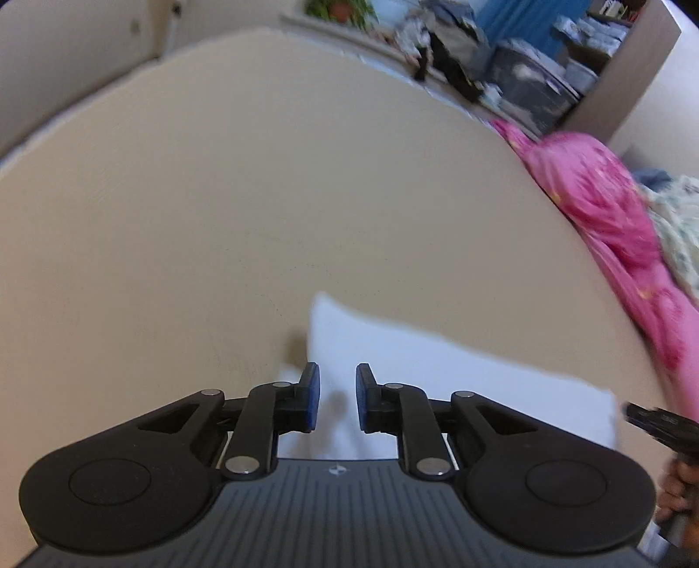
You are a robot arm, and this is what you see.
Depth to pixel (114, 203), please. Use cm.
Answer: 28.2cm.
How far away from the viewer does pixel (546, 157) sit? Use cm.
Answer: 101.5cm.
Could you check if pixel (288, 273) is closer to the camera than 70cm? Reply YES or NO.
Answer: YES.
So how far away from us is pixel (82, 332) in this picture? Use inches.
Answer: 8.0in.
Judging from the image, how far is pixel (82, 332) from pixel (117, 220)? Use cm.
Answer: 12.9cm.
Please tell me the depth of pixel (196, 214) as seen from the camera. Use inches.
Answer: 12.5in.
